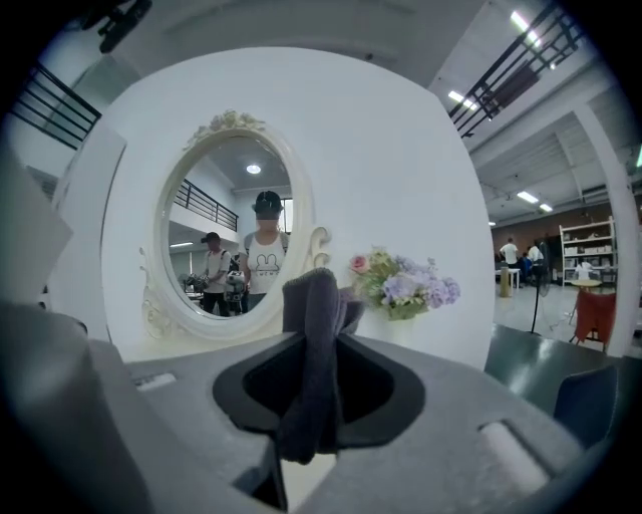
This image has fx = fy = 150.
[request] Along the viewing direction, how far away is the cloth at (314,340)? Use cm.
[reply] 9.7
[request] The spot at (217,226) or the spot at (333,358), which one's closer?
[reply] spot at (333,358)
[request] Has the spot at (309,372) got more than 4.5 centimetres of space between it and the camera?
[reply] Yes
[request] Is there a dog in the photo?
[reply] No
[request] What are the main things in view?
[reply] Gripper, dark cloth, mirror, flowers, people, shelves, fan, chairs
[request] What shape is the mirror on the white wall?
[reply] Oval
